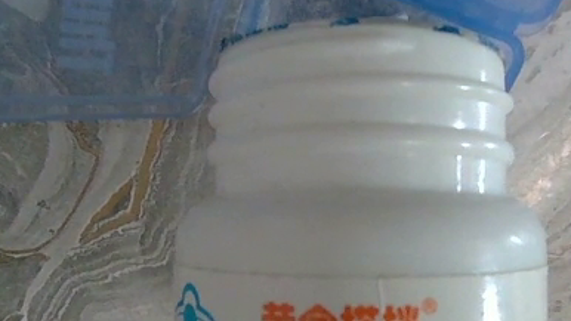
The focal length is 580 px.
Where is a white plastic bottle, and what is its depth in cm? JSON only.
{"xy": [361, 264], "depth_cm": 5.6}
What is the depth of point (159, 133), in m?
0.114
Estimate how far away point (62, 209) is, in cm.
12.4
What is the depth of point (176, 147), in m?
0.115
